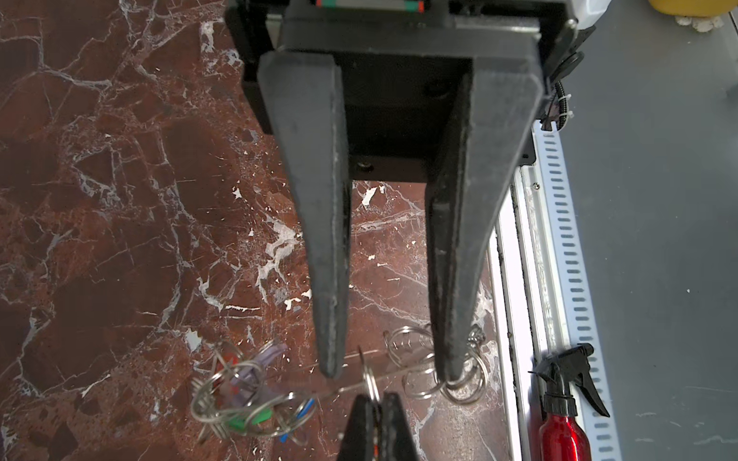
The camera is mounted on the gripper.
Q1. I need to know: is the spot at pixel (x=40, y=234) nearer the camera than the spot at pixel (x=722, y=279) is?
A1. yes

Q2. closer to camera: the spot at pixel (x=511, y=365) or the spot at pixel (x=735, y=258)?
A2. the spot at pixel (x=511, y=365)

Q3. Given the spot at pixel (x=634, y=159) and the spot at pixel (x=361, y=444), return the one closer to the camera.
A3. the spot at pixel (x=361, y=444)

Q4. What's the length of the vector from the spot at pixel (x=40, y=234) to the spot at pixel (x=735, y=258)?
A4. ~0.873 m

Q5. How far back from the lens is the spot at pixel (x=77, y=226)?
A5. ~0.360 m

